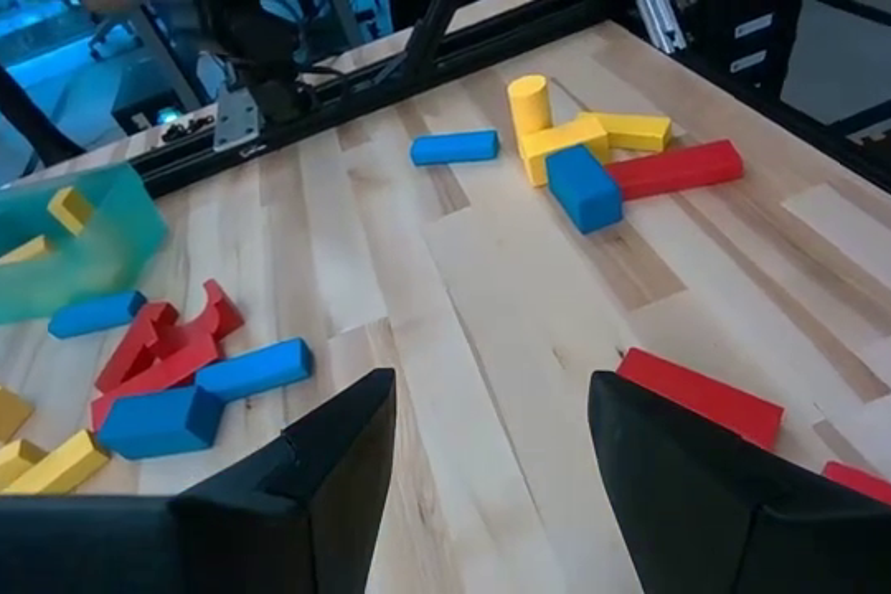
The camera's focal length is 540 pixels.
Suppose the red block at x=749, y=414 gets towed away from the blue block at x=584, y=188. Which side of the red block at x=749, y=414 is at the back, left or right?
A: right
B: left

B: left

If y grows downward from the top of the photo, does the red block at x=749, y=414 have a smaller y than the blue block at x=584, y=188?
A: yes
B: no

B: no

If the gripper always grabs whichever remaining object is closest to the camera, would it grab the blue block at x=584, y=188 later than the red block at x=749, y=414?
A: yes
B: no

A: yes

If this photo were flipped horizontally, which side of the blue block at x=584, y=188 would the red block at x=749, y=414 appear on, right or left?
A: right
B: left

B: left

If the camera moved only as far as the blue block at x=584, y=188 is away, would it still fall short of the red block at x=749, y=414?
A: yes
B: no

B: no

